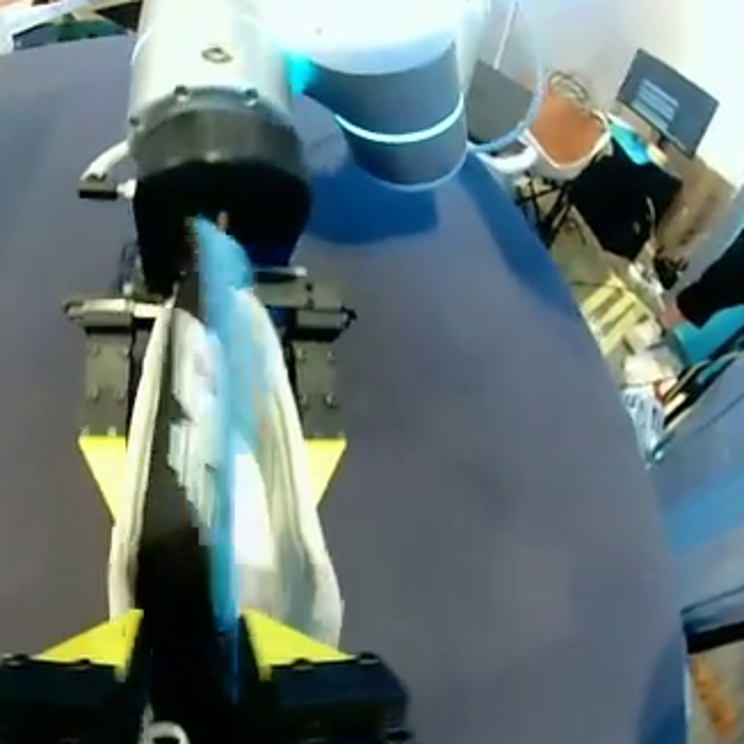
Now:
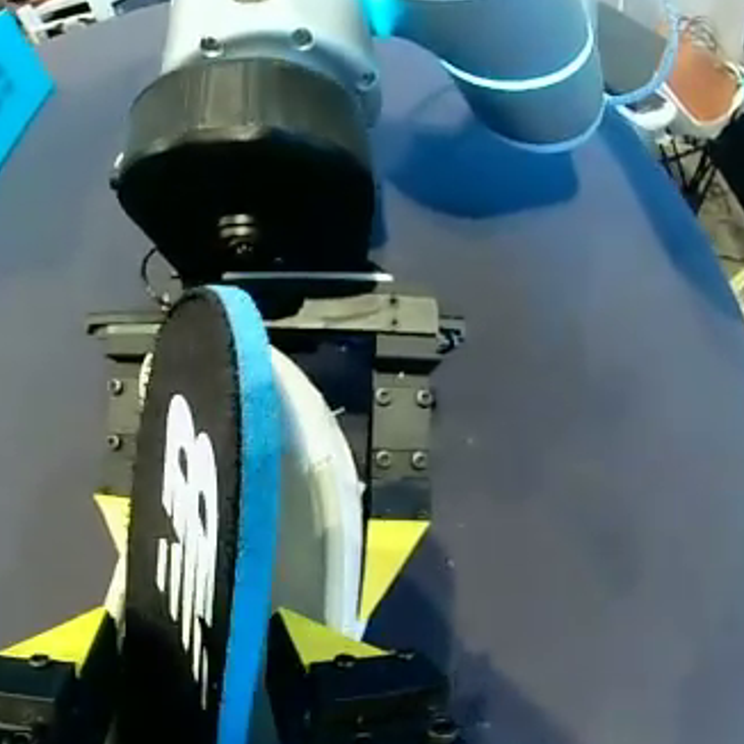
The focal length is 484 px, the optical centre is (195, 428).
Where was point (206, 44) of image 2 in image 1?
[179, 90]
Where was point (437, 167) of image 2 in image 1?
[320, 202]
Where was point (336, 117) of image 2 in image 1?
[291, 154]
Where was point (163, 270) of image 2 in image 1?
[90, 278]
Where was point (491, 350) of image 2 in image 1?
[369, 340]
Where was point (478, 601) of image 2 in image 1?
[384, 524]
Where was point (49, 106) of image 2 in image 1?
out of view
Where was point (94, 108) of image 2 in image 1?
[11, 134]
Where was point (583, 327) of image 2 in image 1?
[442, 323]
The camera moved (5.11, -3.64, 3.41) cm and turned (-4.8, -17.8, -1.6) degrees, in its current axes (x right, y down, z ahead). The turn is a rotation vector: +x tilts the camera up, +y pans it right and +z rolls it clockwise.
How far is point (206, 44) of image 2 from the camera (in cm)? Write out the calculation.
Match in image 1: (179, 90)
Lens distortion: too large to triangulate
Depth ≈ 13.7 cm
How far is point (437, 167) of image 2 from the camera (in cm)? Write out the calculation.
Match in image 1: (320, 202)
Lens distortion: too large to triangulate
Depth ≈ 26.8 cm
